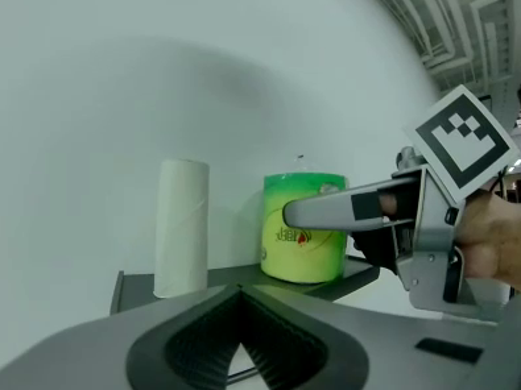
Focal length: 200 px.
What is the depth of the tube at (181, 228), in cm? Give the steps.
Physical size ≈ 3.6 cm
Endpoints: (155, 228), (207, 229)
Size in the image = √((207 − 155)² + (229 − 228)²) = 52 px
Depth = focal length × physical size ÷ size in the image = 200 × 3.6 ÷ 52 = 13.8 cm
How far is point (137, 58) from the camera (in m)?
0.185
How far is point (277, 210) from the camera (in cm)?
18.6
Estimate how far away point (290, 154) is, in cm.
27.4
